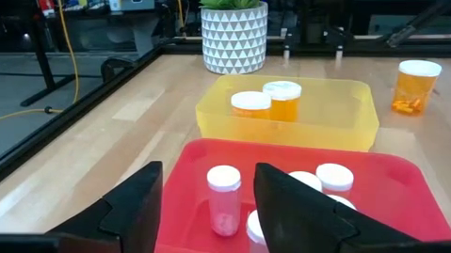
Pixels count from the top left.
(1) Find the left/right offset of the white cap at <222, 174> relative to the tips of the gripper. In mm, please.
Solution: right 22
(2) Tell me whether the jaws would still fall short of the white cap at <222, 174> once pushed 270 mm along their axis.
Solution: no
(3) whats the distance to the yellow bin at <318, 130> from the gripper fingers
In mm, please. Leave out the unit.
Solution: 221
